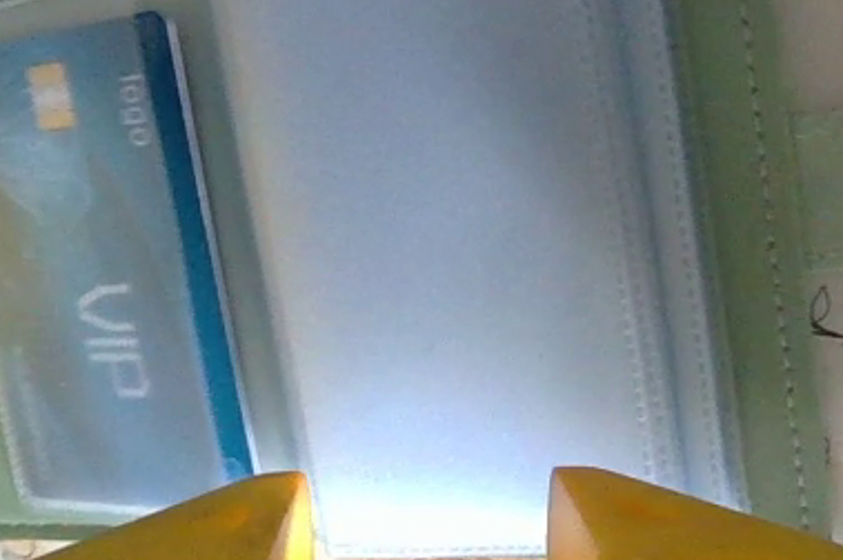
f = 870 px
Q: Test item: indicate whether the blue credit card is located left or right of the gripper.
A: left
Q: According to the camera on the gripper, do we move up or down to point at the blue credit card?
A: up
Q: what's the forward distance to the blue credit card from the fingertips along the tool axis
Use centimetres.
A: 7.5
